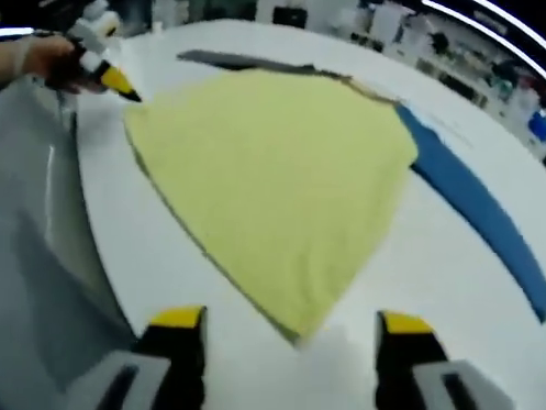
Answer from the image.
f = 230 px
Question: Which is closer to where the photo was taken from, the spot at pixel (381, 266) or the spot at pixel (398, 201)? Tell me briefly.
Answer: Should be the spot at pixel (381, 266).

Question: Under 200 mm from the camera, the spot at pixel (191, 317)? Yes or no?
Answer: Yes

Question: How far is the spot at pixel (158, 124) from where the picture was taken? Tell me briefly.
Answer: The spot at pixel (158, 124) sits about 268 mm away.

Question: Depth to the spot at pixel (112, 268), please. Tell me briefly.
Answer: Roughly 148 mm from the viewpoint.

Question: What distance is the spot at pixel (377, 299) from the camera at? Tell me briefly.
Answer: The spot at pixel (377, 299) sits about 144 mm away.

